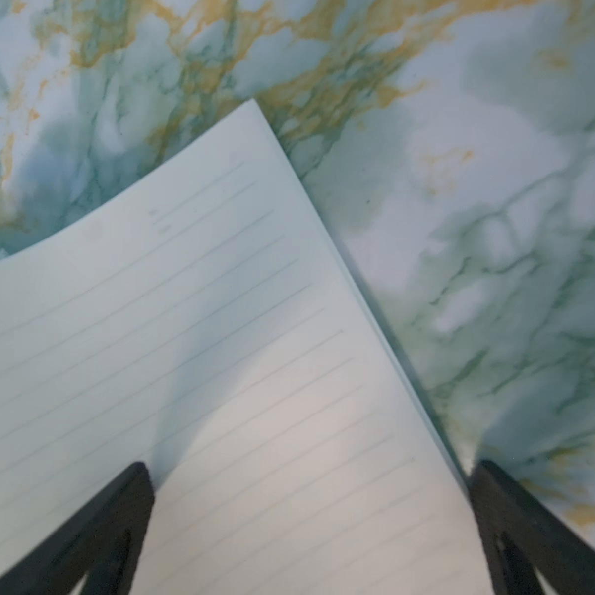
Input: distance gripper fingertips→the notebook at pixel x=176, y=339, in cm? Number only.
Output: 5.8
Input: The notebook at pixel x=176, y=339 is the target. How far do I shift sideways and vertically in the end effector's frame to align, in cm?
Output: left: 4.2 / up: 2.3
